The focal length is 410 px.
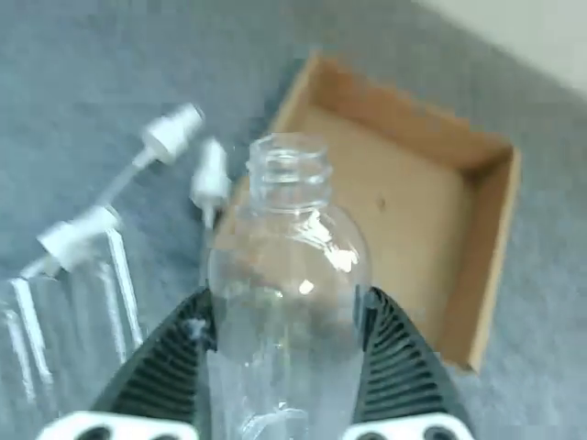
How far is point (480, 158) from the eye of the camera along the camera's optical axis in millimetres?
297

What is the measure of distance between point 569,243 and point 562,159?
0.073 metres

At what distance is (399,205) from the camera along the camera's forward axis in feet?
0.952

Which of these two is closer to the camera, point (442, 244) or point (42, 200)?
point (42, 200)

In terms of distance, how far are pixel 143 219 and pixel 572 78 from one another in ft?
1.223

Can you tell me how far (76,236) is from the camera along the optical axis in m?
0.239

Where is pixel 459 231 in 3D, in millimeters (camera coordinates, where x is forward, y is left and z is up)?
(290, -108, -8)

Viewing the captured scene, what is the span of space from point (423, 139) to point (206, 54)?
174 mm

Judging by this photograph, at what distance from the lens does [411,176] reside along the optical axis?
0.987 ft

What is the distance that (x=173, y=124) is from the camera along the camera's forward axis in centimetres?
27.4

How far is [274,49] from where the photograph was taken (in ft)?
1.064

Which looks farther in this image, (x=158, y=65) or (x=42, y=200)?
(x=158, y=65)

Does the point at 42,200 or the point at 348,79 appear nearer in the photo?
the point at 42,200

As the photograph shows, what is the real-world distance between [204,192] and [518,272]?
0.719ft

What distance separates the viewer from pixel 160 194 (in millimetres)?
264

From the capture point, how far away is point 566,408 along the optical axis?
0.258 meters

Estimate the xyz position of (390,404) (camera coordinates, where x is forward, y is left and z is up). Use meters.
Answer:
(0.083, -0.017, -0.037)
